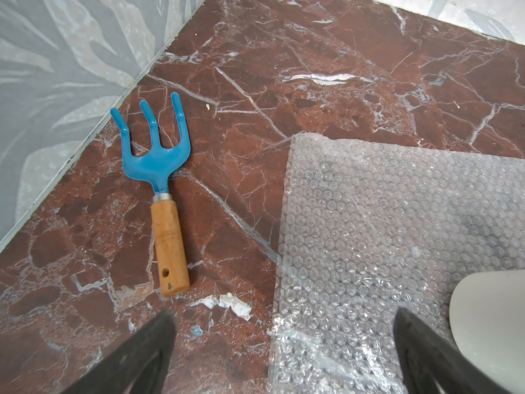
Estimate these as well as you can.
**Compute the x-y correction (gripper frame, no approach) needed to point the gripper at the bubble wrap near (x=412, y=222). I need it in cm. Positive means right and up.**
13.6, -3.9

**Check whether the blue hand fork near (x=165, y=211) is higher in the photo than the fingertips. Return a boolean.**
true

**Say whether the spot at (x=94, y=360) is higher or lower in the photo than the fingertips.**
lower

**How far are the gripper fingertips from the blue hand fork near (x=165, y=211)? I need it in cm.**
15.8

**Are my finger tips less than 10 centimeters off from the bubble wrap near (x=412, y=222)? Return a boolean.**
false

